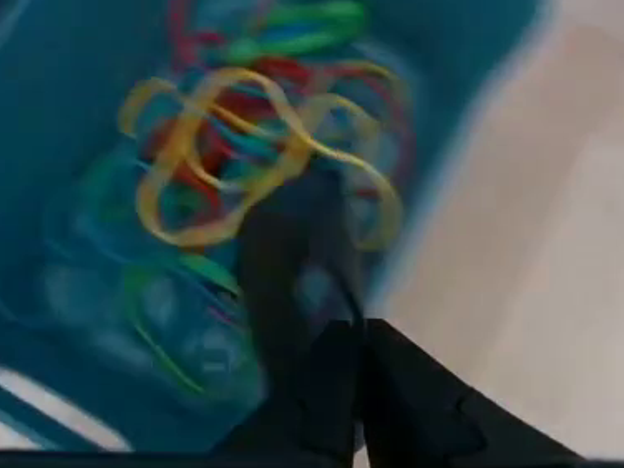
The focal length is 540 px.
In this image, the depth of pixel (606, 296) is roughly 23.0 centimetres.
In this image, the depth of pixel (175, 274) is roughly 21.5 centimetres.
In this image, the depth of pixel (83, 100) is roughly 20.1 centimetres.
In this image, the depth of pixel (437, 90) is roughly 23.4 centimetres.
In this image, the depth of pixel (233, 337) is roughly 21.3 centimetres.
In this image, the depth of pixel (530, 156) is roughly 24.1 centimetres.
